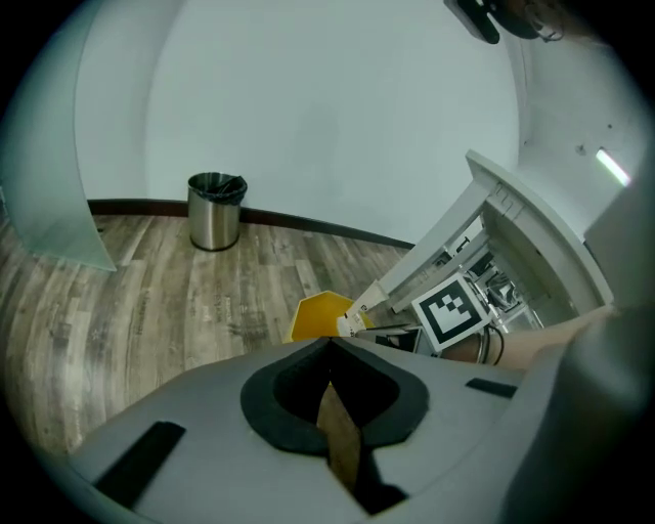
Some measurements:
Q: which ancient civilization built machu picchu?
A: the inca built machu picchu in the 15th century.
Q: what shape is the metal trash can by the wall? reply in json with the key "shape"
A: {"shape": "cylinder"}
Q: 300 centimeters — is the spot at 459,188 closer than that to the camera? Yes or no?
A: yes
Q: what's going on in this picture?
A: it's a fisheye view of a room with a wood-look floor and pale walls, with a grey device in the foreground, a trash can by the wall and someone's arm near a black and white square marker.
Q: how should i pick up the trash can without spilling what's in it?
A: hold it with both hands around its sides and keep it upright.
